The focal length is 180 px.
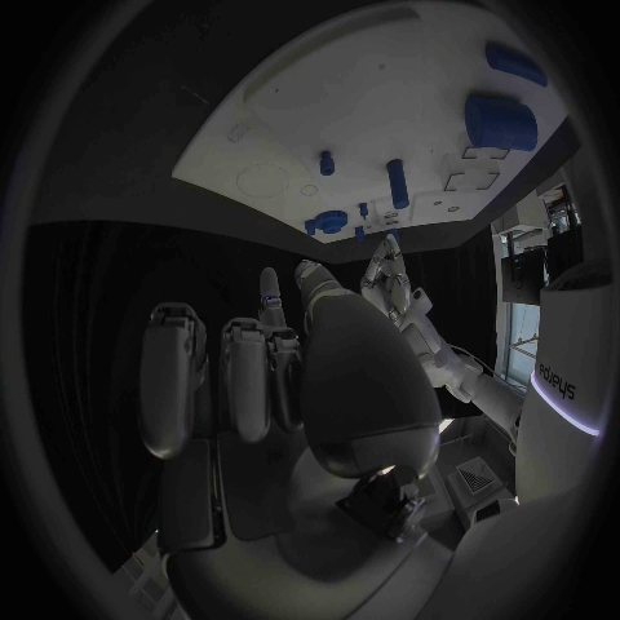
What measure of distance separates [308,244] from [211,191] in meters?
0.317

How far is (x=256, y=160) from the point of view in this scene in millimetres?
144

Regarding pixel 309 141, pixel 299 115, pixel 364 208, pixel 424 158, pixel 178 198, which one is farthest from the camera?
pixel 364 208

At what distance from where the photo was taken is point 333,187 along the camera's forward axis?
0.612 ft

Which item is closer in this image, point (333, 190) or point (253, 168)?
point (253, 168)

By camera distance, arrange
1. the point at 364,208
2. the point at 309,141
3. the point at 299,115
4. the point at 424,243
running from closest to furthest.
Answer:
the point at 299,115 < the point at 309,141 < the point at 364,208 < the point at 424,243

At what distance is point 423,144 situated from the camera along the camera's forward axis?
11.9cm

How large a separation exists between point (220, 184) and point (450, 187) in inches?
10.83

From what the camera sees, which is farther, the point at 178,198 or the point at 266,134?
the point at 178,198

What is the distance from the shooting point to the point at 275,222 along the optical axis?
307 millimetres

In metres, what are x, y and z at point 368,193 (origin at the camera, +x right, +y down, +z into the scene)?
(0.090, -0.134, 0.219)

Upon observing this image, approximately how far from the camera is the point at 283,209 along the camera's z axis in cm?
25.3

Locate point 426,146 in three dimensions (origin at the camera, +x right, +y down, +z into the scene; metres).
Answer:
(0.123, -0.133, 0.121)

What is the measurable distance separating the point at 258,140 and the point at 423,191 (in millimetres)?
234

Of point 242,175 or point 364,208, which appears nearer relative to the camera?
point 242,175

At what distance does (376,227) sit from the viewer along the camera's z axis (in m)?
0.354

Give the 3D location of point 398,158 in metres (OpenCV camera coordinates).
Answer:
(0.089, -0.116, 0.129)

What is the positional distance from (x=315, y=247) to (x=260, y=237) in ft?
0.629

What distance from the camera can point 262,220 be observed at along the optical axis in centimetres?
28.9

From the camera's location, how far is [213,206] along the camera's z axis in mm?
214

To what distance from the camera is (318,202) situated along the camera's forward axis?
0.240 metres

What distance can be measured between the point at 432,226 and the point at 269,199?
0.392 m

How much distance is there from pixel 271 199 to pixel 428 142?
19.8cm
